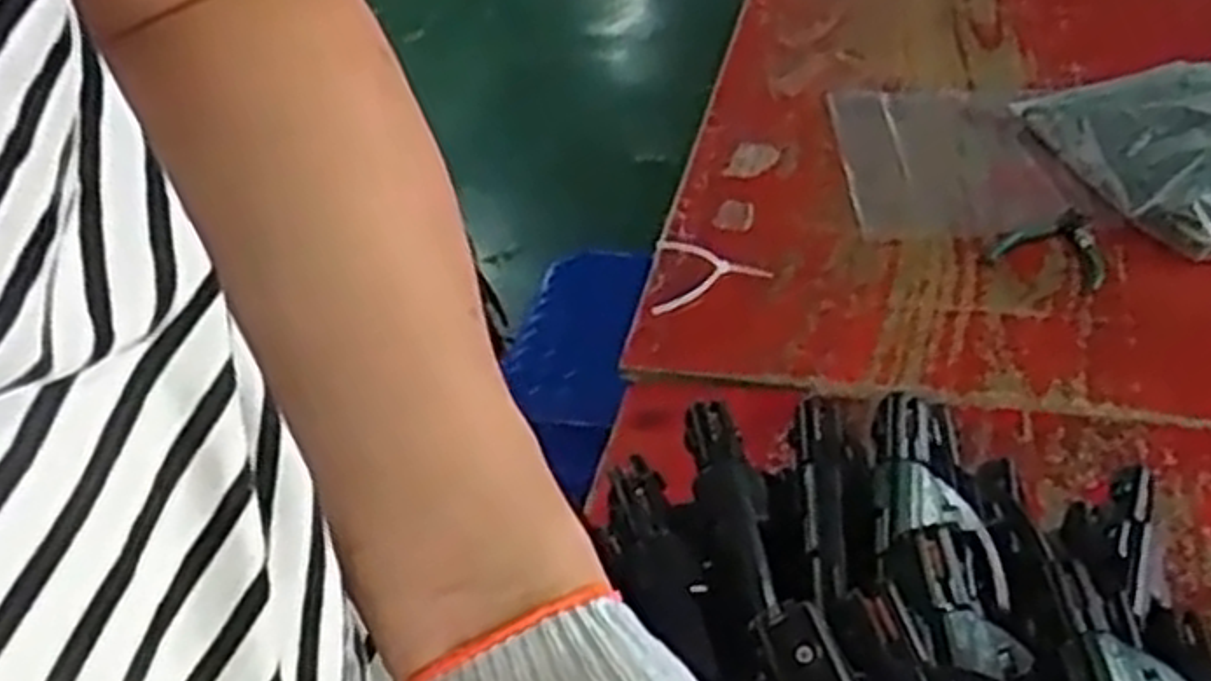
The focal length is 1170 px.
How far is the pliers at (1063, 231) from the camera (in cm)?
101.2
